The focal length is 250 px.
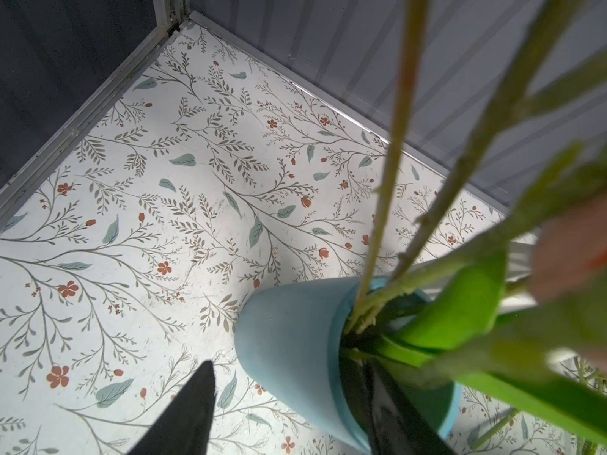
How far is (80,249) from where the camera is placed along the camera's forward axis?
261mm

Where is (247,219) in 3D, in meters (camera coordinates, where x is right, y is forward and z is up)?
(-0.076, 0.336, 0.010)

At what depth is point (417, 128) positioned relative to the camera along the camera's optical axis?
0.483m

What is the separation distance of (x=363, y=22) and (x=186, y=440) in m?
0.463

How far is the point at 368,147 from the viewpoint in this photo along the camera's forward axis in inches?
17.65

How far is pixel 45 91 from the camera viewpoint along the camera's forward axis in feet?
0.948

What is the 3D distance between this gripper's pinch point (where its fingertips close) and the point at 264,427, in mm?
239

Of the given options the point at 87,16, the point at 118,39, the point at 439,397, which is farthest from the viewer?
the point at 118,39

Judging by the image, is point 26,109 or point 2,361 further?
point 26,109

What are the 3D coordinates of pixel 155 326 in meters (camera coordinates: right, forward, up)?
(-0.160, 0.266, -0.100)

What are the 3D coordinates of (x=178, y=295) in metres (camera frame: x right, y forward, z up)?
(-0.143, 0.282, -0.072)

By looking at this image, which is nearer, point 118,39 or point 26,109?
point 26,109

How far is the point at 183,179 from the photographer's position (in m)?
0.321

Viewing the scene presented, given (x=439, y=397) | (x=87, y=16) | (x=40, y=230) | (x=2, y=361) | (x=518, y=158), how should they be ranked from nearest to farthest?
(x=439, y=397) < (x=2, y=361) < (x=40, y=230) < (x=87, y=16) < (x=518, y=158)

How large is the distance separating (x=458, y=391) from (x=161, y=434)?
0.125m

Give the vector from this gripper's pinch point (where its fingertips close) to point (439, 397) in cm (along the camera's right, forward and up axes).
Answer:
(7.0, 3.0, -2.4)

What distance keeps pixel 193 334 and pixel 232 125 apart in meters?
0.268

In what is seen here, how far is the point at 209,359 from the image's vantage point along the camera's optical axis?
0.275 meters

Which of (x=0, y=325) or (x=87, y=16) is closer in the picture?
(x=0, y=325)

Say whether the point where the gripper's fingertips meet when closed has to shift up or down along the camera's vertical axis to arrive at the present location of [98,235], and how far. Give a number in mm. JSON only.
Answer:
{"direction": "up", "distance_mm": 43}

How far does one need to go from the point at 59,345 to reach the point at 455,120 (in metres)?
0.602

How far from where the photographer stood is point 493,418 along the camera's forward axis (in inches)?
14.80

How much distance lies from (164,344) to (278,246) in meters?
0.167

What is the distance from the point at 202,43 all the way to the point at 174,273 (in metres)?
0.336

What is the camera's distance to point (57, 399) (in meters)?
0.222

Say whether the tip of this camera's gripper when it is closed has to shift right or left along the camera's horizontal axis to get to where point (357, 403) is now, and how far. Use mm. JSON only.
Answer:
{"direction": "right", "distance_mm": 32}

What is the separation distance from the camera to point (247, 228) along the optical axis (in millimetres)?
333
